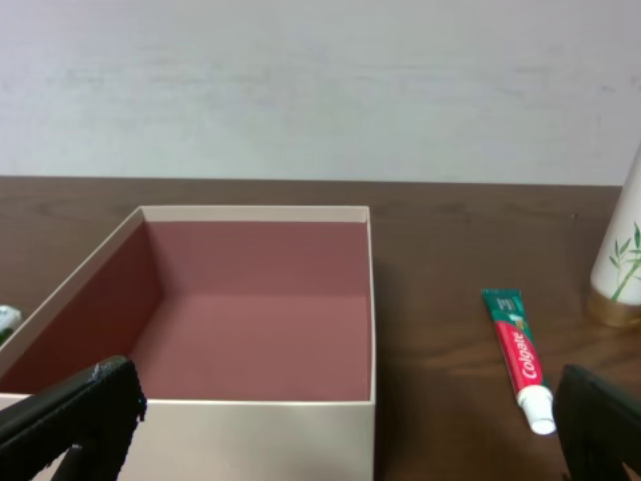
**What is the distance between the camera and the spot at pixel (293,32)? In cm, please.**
From where the picture was taken, the spot at pixel (293,32) is about 51.6 cm away.

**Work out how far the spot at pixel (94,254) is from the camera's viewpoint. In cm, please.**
The estimated depth of the spot at pixel (94,254) from the camera is 30.0 cm.

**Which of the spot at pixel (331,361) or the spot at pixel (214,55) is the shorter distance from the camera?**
When the spot at pixel (331,361) and the spot at pixel (214,55) are compared by distance to the camera, the closer is the spot at pixel (331,361).

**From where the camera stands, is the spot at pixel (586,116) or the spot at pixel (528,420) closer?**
Between the spot at pixel (586,116) and the spot at pixel (528,420), the lens is nearest to the spot at pixel (528,420).

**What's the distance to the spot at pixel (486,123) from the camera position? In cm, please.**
In camera coordinates, the spot at pixel (486,123) has a depth of 54.2 cm.

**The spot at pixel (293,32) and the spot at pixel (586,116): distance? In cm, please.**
The real-world distance between the spot at pixel (293,32) and the spot at pixel (586,116) is approximately 37.7 cm.

